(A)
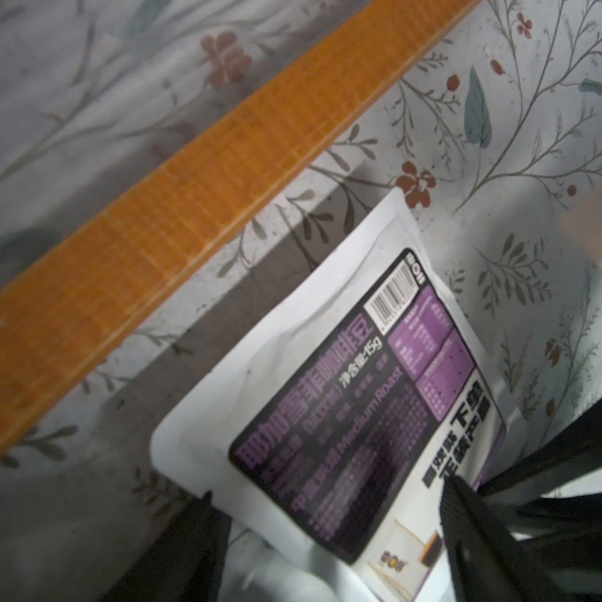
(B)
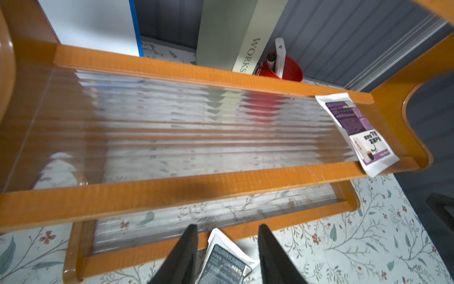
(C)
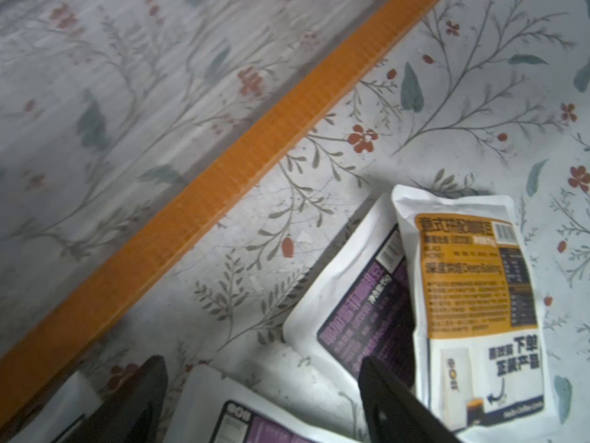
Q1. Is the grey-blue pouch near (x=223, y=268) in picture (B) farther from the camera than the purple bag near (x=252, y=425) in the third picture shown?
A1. yes

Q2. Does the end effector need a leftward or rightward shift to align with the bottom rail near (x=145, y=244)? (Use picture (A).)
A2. left

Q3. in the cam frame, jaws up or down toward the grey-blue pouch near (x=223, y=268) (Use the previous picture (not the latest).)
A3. down

